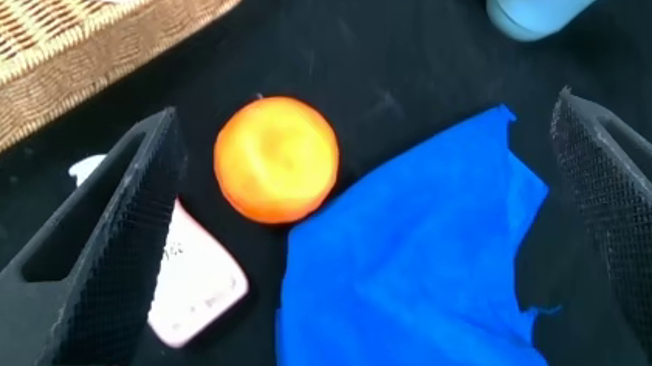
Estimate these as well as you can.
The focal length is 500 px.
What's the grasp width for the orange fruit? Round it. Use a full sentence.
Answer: From the image, the width of the orange fruit is estimated at 7 cm.
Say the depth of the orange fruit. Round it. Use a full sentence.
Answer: The picture puts the orange fruit at a depth of 28 cm.
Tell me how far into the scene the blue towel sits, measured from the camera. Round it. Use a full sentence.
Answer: Seen from the camera, the blue towel lies at a depth of 28 cm.
